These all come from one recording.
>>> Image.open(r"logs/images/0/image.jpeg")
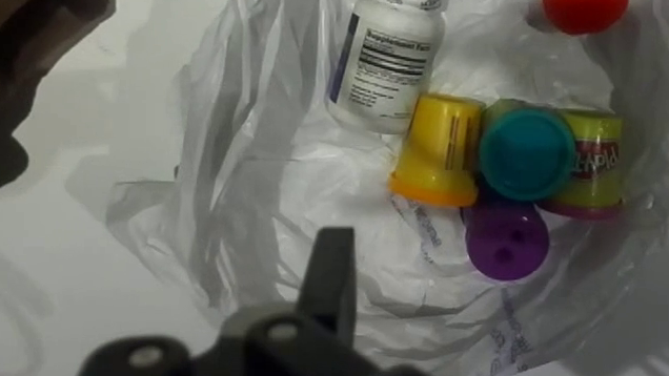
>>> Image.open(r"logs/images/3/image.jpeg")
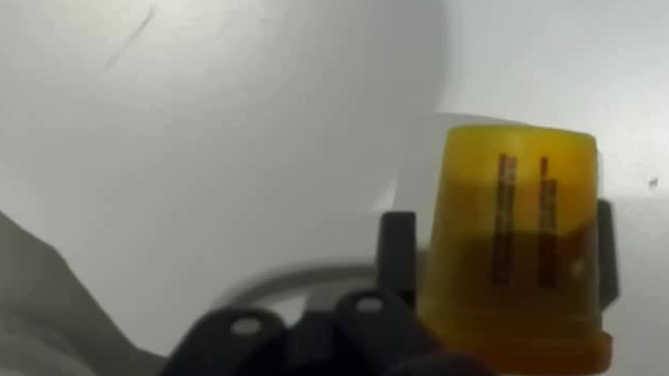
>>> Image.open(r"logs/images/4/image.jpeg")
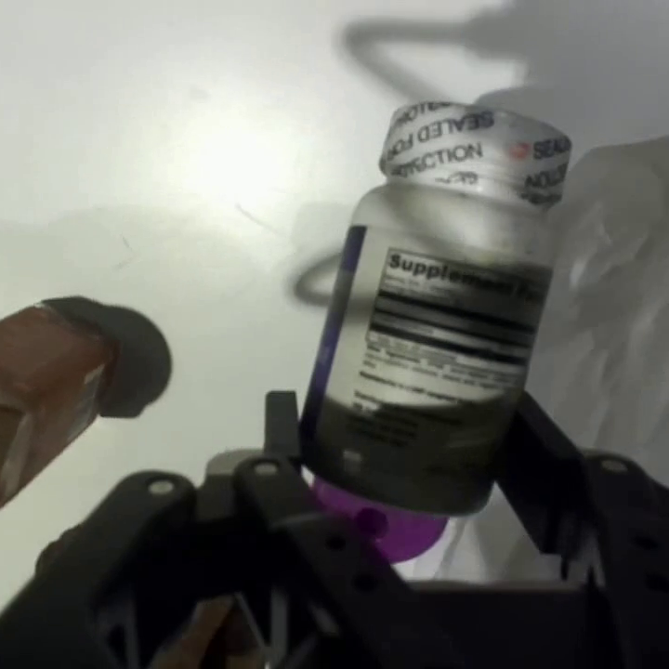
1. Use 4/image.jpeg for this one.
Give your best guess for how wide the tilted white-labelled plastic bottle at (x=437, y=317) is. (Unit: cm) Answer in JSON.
{"value_cm": 4.4}
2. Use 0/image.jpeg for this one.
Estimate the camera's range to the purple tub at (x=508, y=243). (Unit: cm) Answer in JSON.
{"value_cm": 42.0}
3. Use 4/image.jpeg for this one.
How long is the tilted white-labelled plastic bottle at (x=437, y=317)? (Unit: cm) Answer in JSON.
{"value_cm": 8.4}
